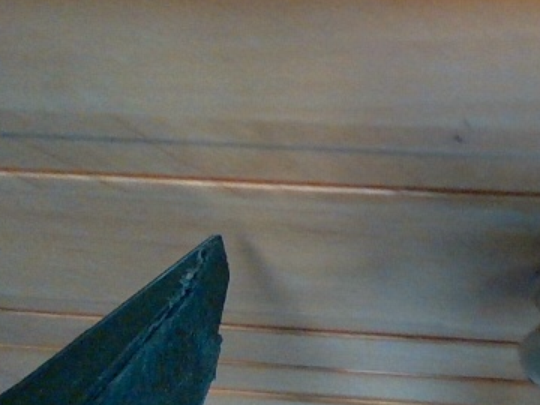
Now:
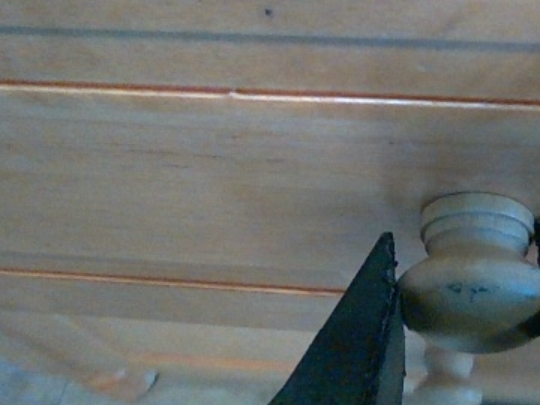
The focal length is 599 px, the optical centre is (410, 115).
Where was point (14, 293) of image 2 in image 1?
hidden
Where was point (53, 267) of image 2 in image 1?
hidden
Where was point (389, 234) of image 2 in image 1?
on the gripper
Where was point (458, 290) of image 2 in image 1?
moved
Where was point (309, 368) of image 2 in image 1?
on the gripper
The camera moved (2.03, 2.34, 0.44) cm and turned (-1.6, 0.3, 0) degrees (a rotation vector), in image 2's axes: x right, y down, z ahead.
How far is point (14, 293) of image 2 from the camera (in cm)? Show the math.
Same point in image 1: hidden, so can't triangulate
Depth ≈ 16.6 cm
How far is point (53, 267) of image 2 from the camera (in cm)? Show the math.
Same point in image 1: hidden, so can't triangulate
Depth ≈ 14.2 cm
